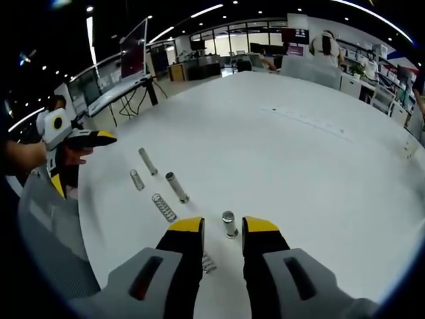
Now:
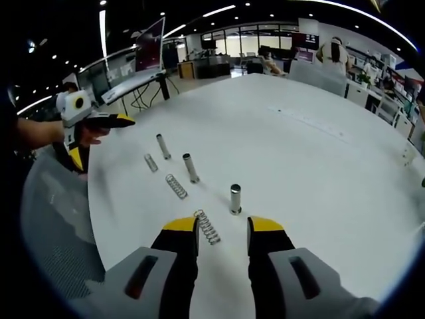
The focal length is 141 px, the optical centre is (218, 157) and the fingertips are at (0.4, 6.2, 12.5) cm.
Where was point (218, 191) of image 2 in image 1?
[211, 211]
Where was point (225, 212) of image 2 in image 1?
[220, 235]
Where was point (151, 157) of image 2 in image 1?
[137, 173]
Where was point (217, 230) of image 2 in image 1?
[212, 258]
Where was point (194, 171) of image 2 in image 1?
[181, 191]
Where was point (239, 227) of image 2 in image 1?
[237, 251]
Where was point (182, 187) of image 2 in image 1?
[170, 208]
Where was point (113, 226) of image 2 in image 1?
[104, 247]
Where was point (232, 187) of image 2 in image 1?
[224, 215]
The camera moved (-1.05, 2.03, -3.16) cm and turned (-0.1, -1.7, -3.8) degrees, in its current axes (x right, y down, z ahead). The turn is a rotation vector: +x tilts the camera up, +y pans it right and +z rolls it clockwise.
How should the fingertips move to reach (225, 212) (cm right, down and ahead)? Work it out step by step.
Match in image 1: (220, 235)
Lens distortion: too large to triangulate
Depth ≈ 18.7 cm
Right of the camera ≈ 1.0 cm
Down from the camera ≈ 7.7 cm
From the fingertips = (right, down, depth) - fingertips = (1.0, 7.7, 18.7) - (0.4, 6.2, 12.5) = (0.6, 1.5, 6.2) cm
Between the fingers? no
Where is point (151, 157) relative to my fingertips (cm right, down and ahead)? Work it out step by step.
Match in image 1: (137, 173)
Lens distortion: too large to triangulate
Depth ≈ 28.5 cm
Right of the camera ≈ -14.8 cm
Down from the camera ≈ 0.1 cm
From the fingertips = (right, down, depth) - fingertips = (-14.8, 0.1, 28.5) - (0.4, 6.2, 12.5) = (-15.2, -6.1, 16.0) cm
Between the fingers? no
